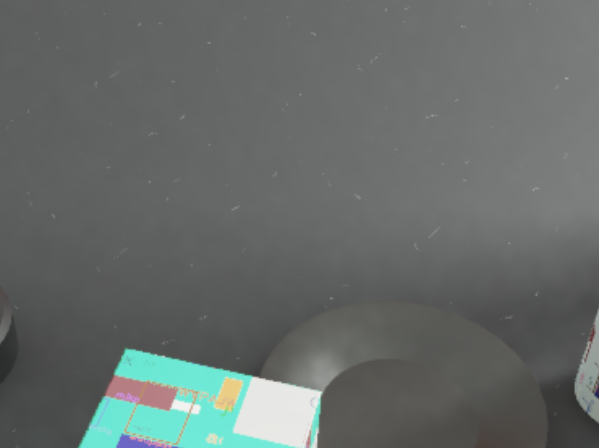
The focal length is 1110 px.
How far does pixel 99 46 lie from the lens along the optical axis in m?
0.868

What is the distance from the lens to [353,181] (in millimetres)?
754

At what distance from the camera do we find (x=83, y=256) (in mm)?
689

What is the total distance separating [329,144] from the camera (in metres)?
0.783

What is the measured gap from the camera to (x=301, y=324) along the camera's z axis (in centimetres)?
63.1

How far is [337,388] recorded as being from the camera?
0.612 metres
